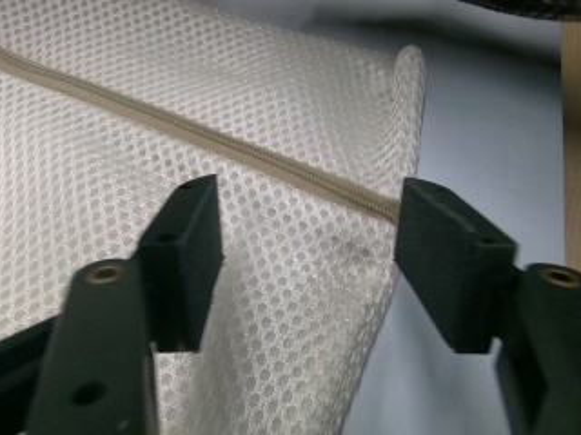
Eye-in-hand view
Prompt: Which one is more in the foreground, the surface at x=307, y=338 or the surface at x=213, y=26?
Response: surface at x=307, y=338

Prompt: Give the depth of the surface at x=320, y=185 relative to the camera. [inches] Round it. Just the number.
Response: 5

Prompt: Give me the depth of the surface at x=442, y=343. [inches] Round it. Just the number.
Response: 4

